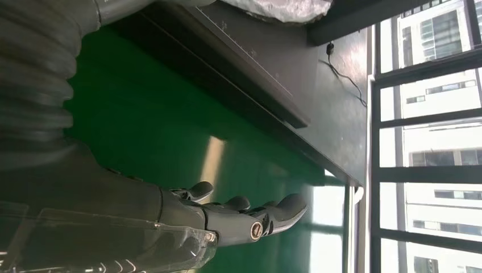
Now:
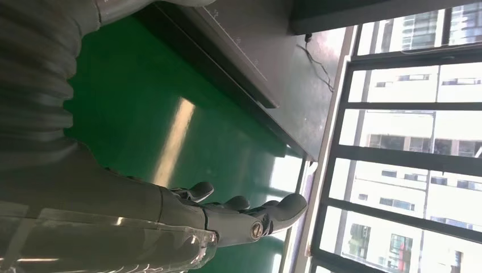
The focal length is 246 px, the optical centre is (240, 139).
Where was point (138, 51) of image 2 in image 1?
[147, 82]
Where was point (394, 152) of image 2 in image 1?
[445, 169]
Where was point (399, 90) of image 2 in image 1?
[436, 102]
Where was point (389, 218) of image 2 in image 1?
[460, 247]
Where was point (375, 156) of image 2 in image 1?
[424, 175]
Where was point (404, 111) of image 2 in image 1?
[447, 123]
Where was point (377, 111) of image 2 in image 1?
[415, 126]
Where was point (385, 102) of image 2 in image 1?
[421, 116]
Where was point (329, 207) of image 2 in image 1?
[383, 240]
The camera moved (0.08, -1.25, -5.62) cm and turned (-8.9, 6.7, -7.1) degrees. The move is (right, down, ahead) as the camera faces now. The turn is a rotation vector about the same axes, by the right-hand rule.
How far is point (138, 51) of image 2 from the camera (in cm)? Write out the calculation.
Match in image 1: (147, 82)
Lens distortion: small
Corrected for the turn = (147, 82) rotated by (8.9, -6.7, 7.1) degrees = (117, 21)
Parallax in y = 21 - 51 = -30 px
Pixels from centre = 21 - 139 = -118 px
Depth = (focal length * move down - pixels from centre * move ahead) / parallax = (246 * (-1.25) - (-118) * (-5.62)) / (-30) = (-307.5 - 663.16) / (-30) = -970.66 / (-30) = 32.4 cm
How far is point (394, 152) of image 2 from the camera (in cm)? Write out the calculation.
Match in image 1: (445, 169)
Lens distortion: small
Corrected for the turn = (445, 169) rotated by (8.9, -6.7, 7.1) degrees = (396, 151)
Parallax in x = 396 - 394 = 2 px, too small to triangulate
Depth by eye ≈ 271.1 cm
